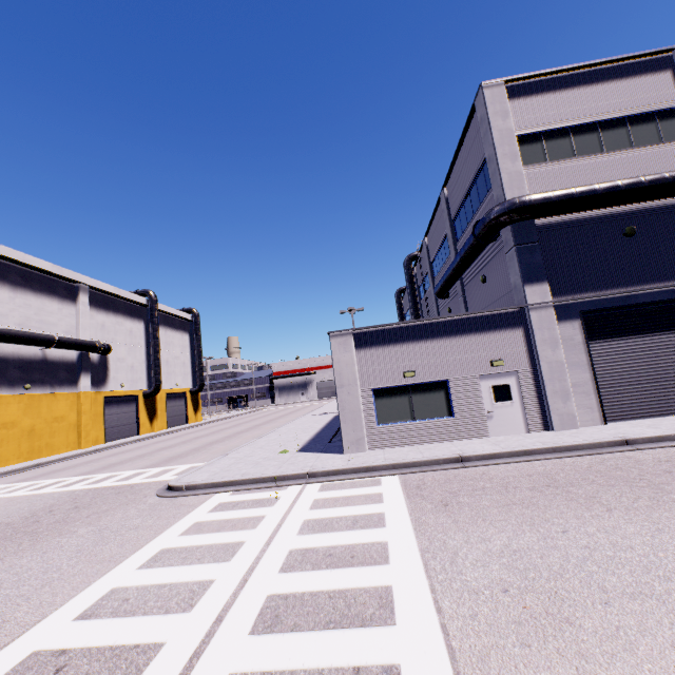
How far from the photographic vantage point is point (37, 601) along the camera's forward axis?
225 inches

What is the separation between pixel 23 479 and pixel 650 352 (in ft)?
102

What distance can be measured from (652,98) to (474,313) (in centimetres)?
1195

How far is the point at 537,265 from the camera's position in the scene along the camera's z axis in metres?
13.6

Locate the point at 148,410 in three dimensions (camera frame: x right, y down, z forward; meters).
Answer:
(-21.93, 8.49, 39.09)

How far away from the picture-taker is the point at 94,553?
7.44 metres

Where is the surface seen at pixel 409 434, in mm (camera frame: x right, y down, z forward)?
(2876, 3842, 13438)

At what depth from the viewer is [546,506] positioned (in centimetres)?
693

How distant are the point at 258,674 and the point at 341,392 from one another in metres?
10.2

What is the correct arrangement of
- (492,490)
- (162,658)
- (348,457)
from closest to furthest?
(162,658), (492,490), (348,457)

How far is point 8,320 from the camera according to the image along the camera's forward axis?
2508 centimetres

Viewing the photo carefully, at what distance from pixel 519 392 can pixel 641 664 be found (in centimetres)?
1097

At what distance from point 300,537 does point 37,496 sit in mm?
13817

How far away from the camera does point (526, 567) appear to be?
195 inches

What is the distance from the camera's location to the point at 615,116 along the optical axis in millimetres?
14258

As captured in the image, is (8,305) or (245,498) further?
(8,305)

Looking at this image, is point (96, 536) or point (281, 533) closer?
point (281, 533)

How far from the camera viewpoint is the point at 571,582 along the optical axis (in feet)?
14.8

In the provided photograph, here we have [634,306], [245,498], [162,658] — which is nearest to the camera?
[162,658]

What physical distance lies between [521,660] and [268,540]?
4.93 metres

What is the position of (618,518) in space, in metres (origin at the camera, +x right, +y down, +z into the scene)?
(5.06, 3.26, 6.08)

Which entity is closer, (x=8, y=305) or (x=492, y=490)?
(x=492, y=490)

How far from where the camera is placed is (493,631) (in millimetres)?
3850
